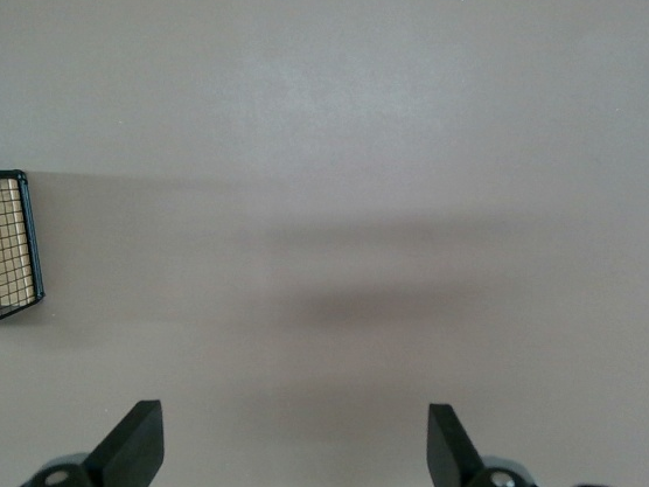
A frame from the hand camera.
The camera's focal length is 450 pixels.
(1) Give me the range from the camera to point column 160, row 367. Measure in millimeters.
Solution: Relative to the camera, point column 160, row 367 sits at a depth of 557 millimeters.
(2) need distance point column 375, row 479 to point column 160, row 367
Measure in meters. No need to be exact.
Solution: Point column 375, row 479 and point column 160, row 367 sit about 0.31 meters from each other.
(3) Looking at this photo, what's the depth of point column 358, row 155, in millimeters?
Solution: From where the picture was taken, point column 358, row 155 is about 495 millimeters away.
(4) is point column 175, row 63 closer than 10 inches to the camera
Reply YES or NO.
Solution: NO.
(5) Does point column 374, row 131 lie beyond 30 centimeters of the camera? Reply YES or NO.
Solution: YES.
